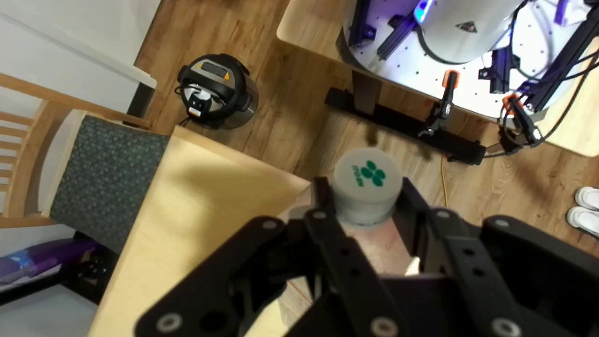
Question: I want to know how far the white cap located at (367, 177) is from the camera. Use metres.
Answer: Around 0.151 metres.

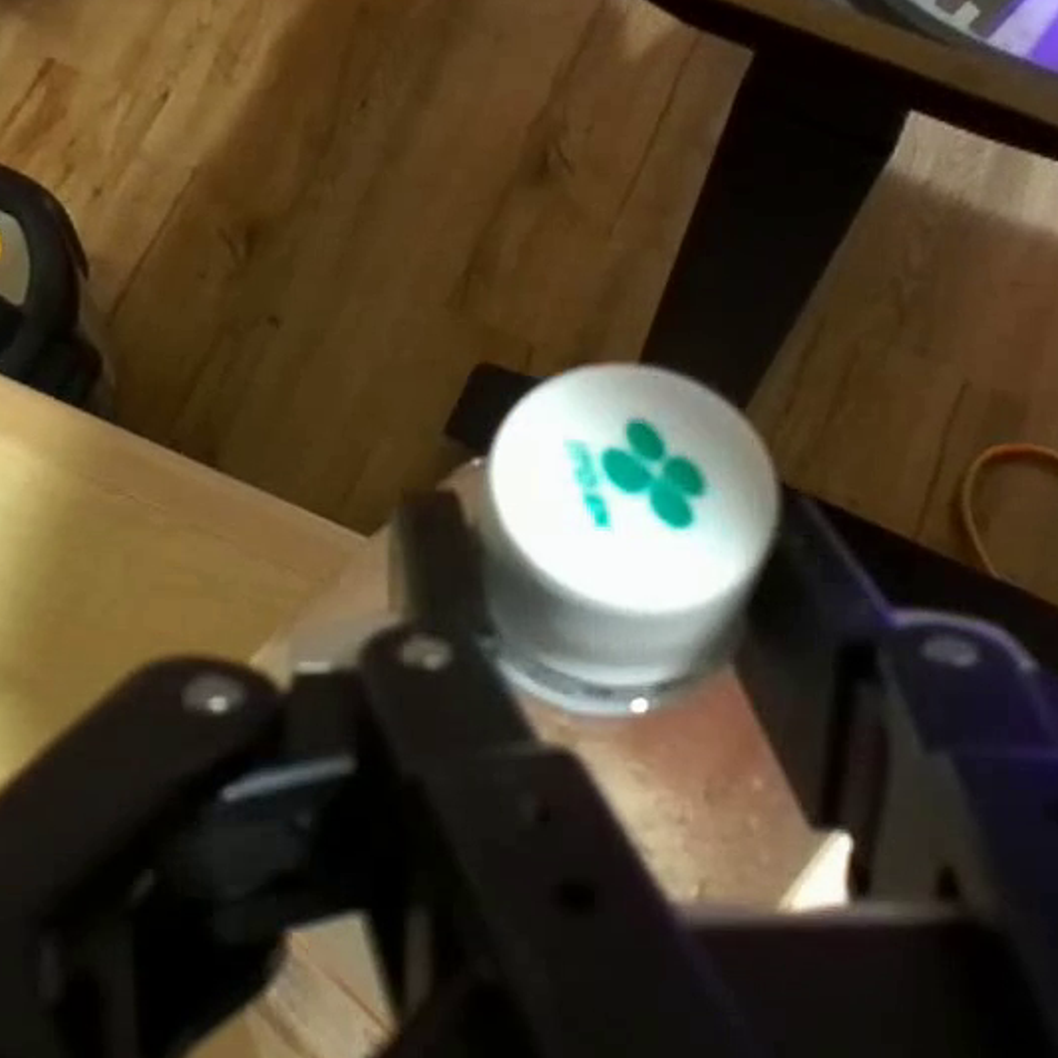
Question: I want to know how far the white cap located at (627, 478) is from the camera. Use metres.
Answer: Around 0.154 metres.

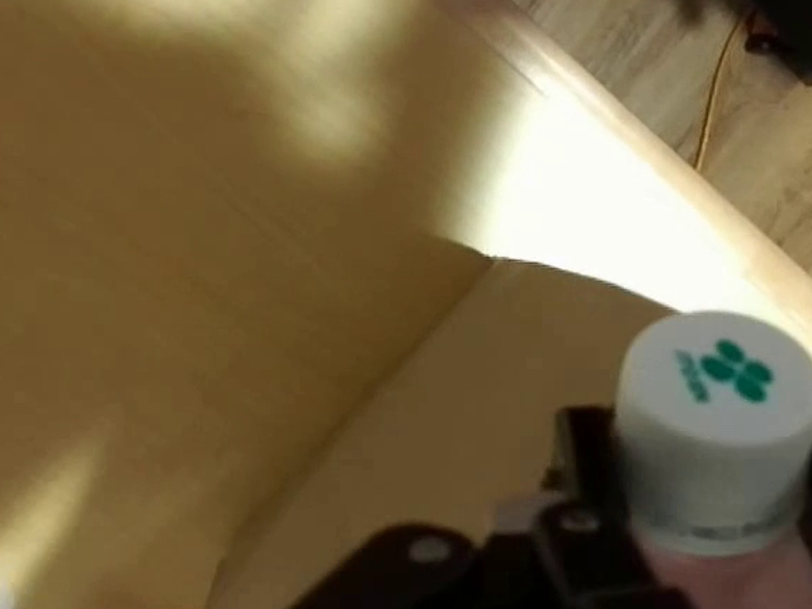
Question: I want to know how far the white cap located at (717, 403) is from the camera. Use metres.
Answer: Around 0.145 metres.

